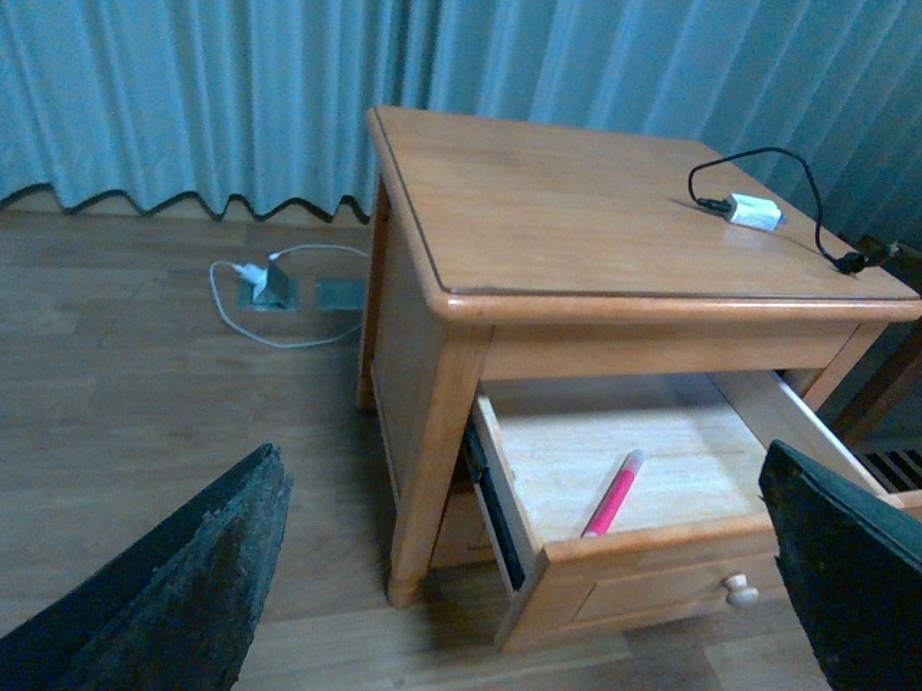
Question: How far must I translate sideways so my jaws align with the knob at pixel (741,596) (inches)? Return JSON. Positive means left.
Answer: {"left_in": -8.3}

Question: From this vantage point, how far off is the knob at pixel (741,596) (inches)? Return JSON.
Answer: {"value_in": 17.6}

